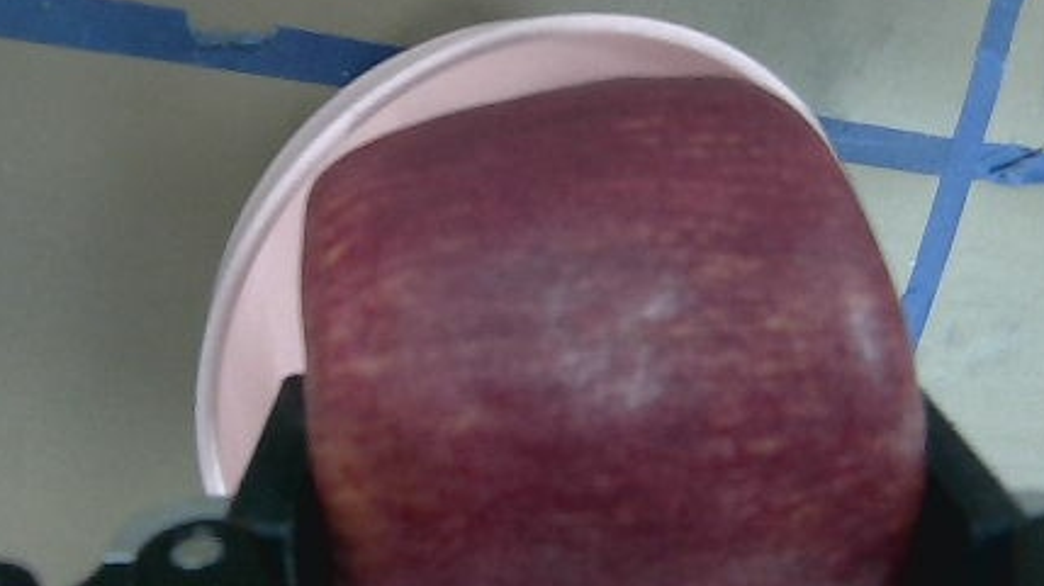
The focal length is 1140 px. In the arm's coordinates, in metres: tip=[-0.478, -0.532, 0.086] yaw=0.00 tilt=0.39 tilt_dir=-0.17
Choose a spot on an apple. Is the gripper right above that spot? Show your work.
Apple: pixel (616, 390)
Going straight down, the gripper lands at: (595, 429)
Gap right in the picture ≈ -0.013 m
Gap up in the picture ≈ 0.023 m
Picture right, in the arm's axes = (cos(yaw), sin(yaw)) = (cos(0.00), sin(0.00)) = (1.000, 0.000)
Picture up, in the arm's axes = (-sin(yaw), cos(yaw)) = (0.000, 1.000)
Move = gap right × picture right + gap up × picture up = -0.013 × (1.000, 0.000) + 0.023 × (0.000, 1.000) = (-0.013, 0.023) m
New position = tip + move = (-0.478, -0.532) + (-0.013, 0.023) = (-0.491, -0.509) m
Distance to move = √((-0.013)² + 0.023²) = 0.026 m
Lined up (within 0.02 m)? 0.026 ≥ 0.02, so no
